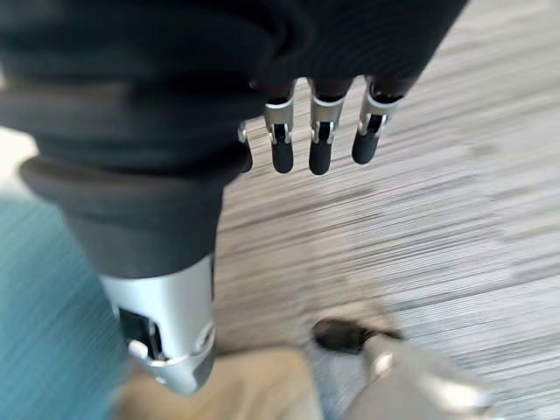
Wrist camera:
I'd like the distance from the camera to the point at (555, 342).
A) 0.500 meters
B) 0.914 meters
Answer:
A
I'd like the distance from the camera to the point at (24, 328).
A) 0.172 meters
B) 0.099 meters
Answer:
B
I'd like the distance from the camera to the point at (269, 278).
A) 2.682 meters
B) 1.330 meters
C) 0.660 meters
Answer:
C
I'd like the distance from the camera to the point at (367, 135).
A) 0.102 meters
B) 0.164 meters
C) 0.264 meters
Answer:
B
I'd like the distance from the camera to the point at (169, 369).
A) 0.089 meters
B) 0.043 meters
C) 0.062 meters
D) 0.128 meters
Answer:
A
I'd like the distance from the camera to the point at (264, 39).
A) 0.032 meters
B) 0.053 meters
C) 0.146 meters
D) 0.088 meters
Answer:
B
